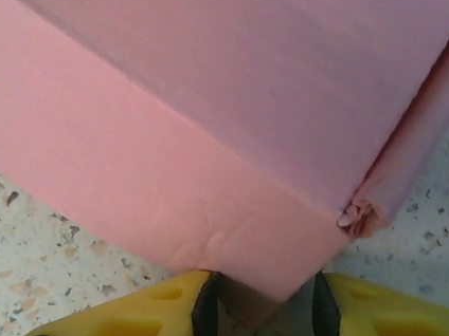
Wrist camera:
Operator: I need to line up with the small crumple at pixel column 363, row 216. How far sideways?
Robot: Right by 1.5 cm.
